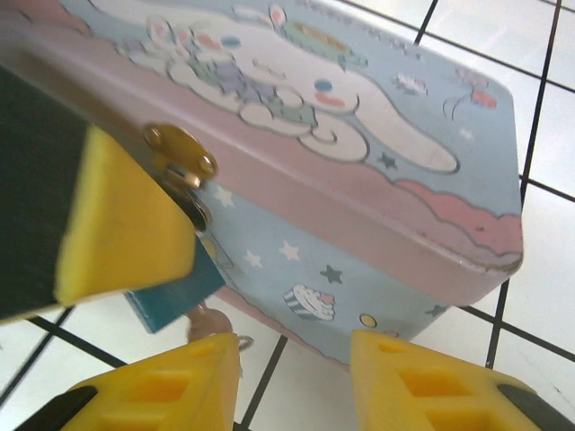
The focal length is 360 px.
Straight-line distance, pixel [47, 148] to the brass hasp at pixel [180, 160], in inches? It comes to 1.2 inches.
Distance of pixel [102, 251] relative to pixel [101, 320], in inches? Just about 4.8 inches.
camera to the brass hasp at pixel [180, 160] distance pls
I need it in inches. The depth is 3.6 inches.
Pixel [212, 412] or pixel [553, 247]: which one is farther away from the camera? Pixel [553, 247], by depth.
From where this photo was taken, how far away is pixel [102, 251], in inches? Maybe 2.7 inches.
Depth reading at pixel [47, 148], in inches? 2.5 inches.
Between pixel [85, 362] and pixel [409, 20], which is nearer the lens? pixel [85, 362]
